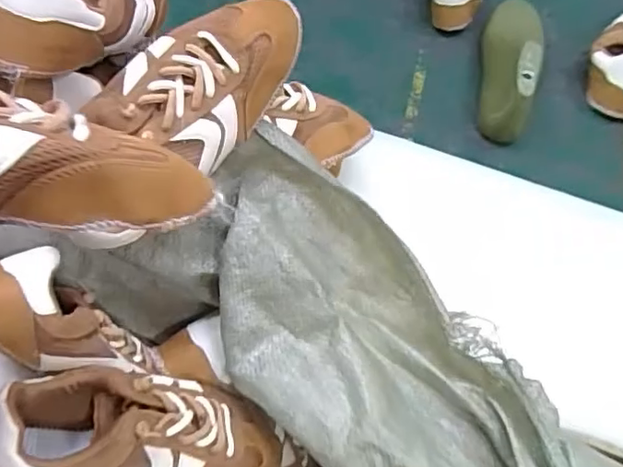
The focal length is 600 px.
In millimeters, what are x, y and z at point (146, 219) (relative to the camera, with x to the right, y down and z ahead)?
(-71, -6, 249)

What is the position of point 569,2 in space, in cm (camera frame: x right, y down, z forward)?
(39.4, -36.0, 95.4)

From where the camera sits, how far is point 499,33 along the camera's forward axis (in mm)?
770

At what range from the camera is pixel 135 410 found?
405mm

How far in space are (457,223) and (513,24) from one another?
0.30m

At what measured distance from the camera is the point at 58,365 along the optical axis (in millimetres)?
426

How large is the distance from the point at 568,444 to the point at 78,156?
429mm

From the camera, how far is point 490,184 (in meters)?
0.67

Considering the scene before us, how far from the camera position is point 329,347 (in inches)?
19.02

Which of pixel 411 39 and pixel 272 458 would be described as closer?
pixel 272 458

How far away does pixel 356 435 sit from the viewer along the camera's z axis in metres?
0.45

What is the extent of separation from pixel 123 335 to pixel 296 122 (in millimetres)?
239

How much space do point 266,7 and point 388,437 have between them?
328mm

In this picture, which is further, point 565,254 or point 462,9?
point 462,9

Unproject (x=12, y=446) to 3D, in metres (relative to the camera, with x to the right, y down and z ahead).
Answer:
(-0.183, 0.130, 0.357)

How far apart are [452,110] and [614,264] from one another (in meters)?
0.26

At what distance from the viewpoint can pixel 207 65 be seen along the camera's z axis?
1.394 feet

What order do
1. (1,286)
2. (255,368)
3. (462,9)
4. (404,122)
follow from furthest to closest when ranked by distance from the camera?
(462,9) > (404,122) > (255,368) > (1,286)

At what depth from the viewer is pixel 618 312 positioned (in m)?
0.61

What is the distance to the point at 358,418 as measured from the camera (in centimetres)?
45.2

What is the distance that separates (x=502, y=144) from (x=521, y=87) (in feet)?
0.27

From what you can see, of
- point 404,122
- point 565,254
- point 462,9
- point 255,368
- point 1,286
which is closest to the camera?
point 1,286

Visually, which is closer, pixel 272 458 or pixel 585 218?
pixel 272 458
